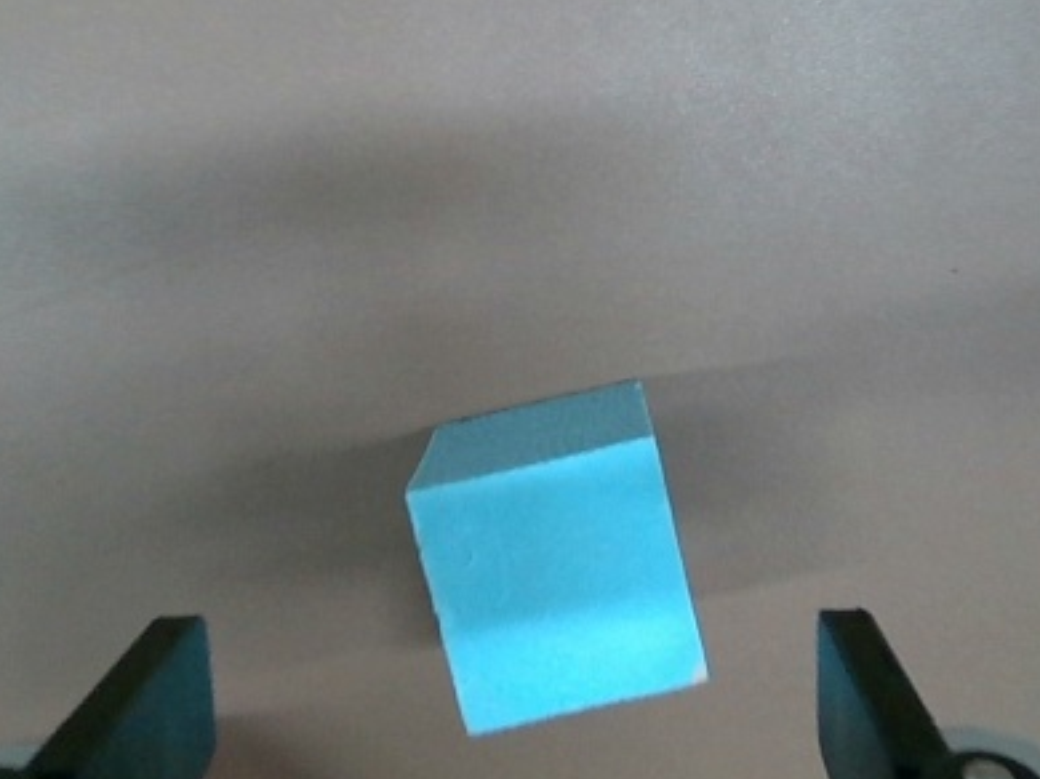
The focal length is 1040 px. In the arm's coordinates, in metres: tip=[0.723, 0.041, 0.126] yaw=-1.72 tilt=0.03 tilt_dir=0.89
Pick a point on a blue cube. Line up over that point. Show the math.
Blue cube: at (545, 558)
Where the gripper would land: (541, 479)
Gap right in the image ≈ 0.001 m
Gap up in the image ≈ -0.018 m
Image right, in the arm's axes = (cos(yaw), sin(yaw)) = (cos(-1.72), sin(-1.72)) = (-0.149, -0.989)
Image up, in the arm's axes = (-sin(yaw), cos(yaw)) = (0.989, -0.149)
Move = gap right × image right + gap up × image up = 0.001 × (-0.149, -0.989) + (-0.018) × (0.989, -0.149) = (-0.018, 0.002) m
New position = tip + move = (0.723, 0.041) + (-0.018, 0.002) = (0.705, 0.043) m
Distance to move = √((-0.018)² + 0.002²) = 0.018 m
Lined up already (within 0.02 m)? 0.018 < 0.02, so yes
